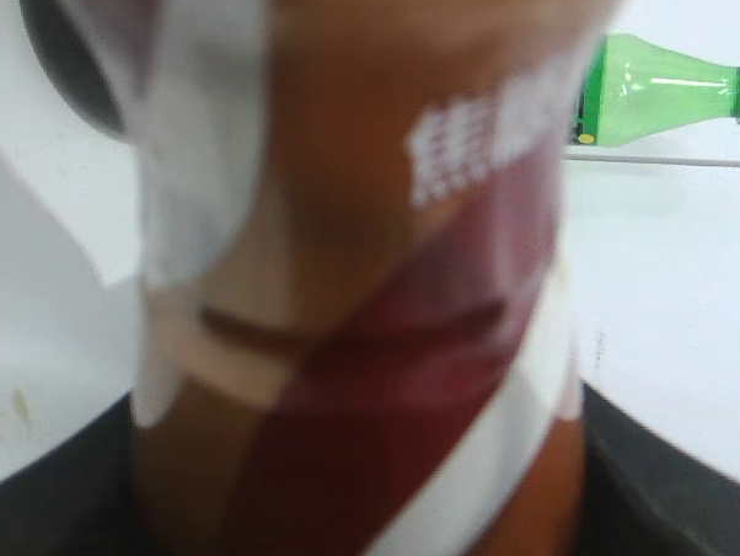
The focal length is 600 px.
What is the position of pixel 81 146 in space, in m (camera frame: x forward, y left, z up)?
(0.179, 0.086, 0.039)

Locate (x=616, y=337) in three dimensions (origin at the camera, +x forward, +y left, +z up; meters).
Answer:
(0.317, -0.128, -0.031)

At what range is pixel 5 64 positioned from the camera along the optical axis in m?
0.155

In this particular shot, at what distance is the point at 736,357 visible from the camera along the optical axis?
297 millimetres

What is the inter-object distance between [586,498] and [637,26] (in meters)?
0.284

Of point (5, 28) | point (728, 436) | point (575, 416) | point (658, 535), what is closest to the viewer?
point (658, 535)

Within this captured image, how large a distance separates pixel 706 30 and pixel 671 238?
10.4 centimetres

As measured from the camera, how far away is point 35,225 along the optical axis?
0.166 metres

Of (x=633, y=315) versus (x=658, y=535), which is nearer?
(x=658, y=535)

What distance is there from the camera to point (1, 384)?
0.159 meters

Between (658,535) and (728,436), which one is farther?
(728,436)

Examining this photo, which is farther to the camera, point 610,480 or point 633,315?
point 633,315

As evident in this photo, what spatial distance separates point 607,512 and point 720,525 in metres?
0.011

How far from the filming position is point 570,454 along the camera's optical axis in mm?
81

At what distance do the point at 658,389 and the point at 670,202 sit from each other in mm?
104

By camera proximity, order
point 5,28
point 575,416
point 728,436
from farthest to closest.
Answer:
point 728,436, point 5,28, point 575,416

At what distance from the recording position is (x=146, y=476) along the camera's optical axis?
0.078 meters

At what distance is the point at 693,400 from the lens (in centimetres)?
29.6

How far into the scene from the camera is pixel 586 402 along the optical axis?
0.094 meters

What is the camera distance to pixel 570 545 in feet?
0.264

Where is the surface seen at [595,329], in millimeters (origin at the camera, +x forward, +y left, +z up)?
(320, -118, -27)

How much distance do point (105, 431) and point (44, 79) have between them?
0.123 metres
